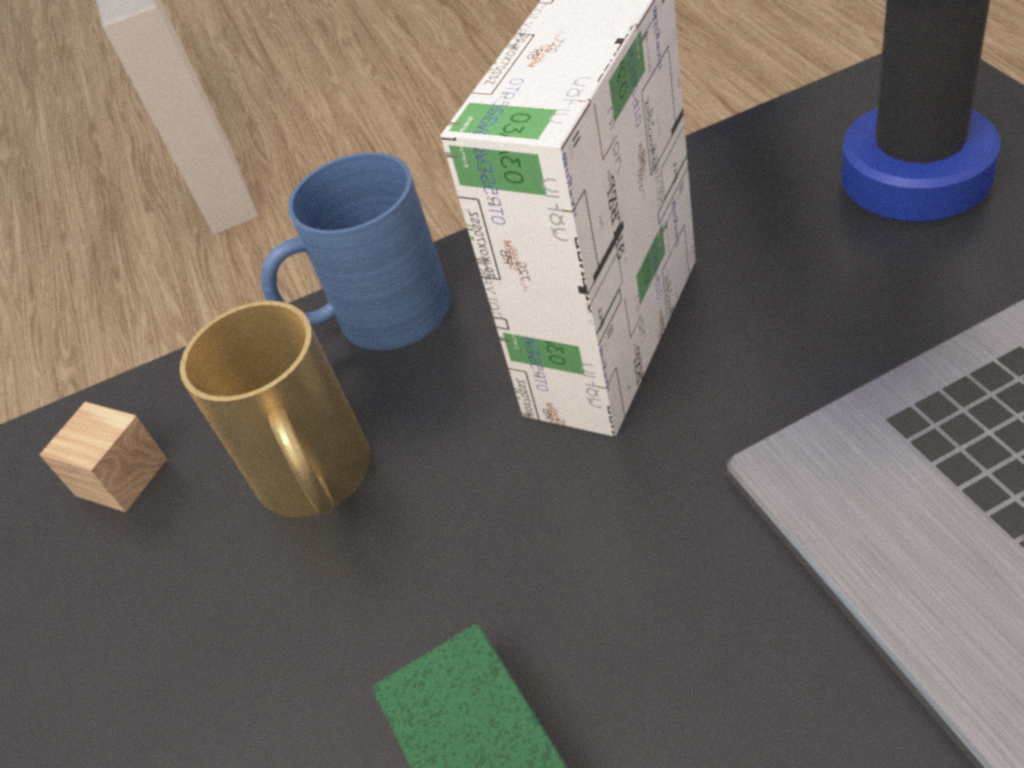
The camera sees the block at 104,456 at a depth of 60.8 centimeters.
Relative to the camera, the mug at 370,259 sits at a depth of 62.7 centimeters.
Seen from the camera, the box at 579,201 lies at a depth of 47.7 centimeters.
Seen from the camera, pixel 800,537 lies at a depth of 51.4 centimeters.
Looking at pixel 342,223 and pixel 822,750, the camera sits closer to pixel 822,750.
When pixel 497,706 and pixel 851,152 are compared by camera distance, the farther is pixel 851,152.
